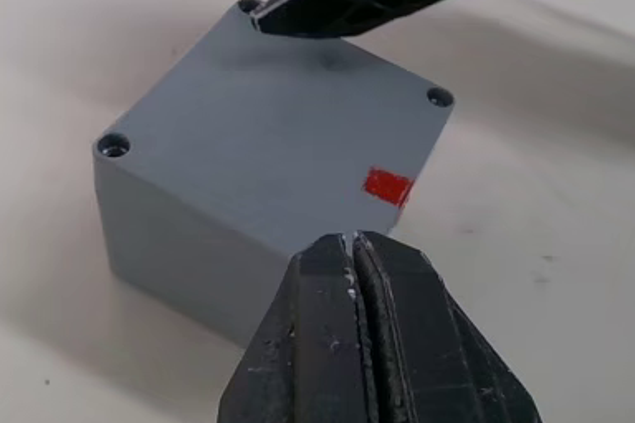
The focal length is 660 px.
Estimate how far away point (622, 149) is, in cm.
26.3
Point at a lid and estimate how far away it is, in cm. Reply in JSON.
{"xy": [290, 123], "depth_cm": 16.5}
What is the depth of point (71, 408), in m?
0.170
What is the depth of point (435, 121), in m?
0.173
